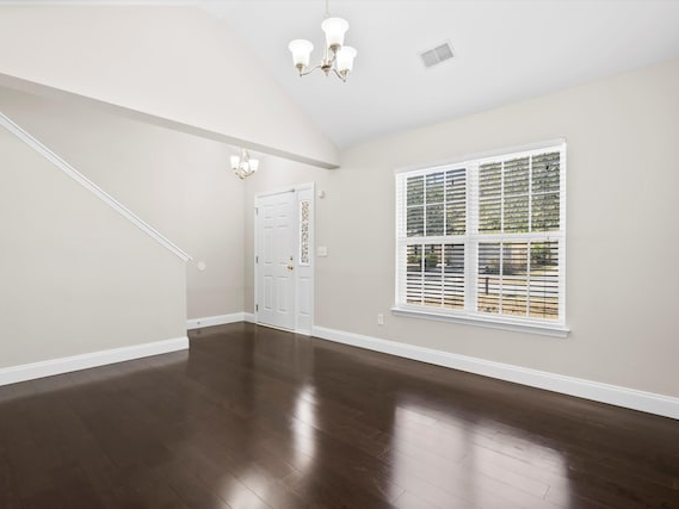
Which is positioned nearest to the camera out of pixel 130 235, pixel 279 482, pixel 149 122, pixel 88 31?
pixel 279 482

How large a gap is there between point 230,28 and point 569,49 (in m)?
3.09

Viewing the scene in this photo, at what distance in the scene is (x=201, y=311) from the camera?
6.02m

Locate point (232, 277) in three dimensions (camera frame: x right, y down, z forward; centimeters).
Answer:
(-189, 40, 647)

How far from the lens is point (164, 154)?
18.3ft

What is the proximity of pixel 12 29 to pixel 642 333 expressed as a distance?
199 inches

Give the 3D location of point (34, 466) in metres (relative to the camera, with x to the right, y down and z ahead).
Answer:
(-1.74, 1.21, 2.07)

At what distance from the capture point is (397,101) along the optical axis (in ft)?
13.0

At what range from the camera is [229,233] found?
6.45 meters

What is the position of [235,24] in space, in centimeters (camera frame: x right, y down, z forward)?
(-105, -231, 370)

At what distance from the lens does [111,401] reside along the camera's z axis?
300 centimetres

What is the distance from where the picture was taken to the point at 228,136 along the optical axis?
3661mm

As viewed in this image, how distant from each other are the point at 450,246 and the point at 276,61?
2.73m

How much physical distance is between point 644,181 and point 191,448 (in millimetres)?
3764

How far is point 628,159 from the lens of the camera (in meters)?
2.97

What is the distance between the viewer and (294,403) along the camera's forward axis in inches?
118

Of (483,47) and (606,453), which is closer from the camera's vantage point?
(606,453)

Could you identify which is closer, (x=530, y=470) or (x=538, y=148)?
(x=530, y=470)

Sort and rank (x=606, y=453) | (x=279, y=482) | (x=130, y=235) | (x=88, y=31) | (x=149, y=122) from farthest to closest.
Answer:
(x=130, y=235) > (x=149, y=122) > (x=88, y=31) > (x=606, y=453) > (x=279, y=482)

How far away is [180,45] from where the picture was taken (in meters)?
3.32

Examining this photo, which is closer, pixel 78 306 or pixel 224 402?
pixel 224 402

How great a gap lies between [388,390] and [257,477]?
1588mm

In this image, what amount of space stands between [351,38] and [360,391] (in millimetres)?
3223
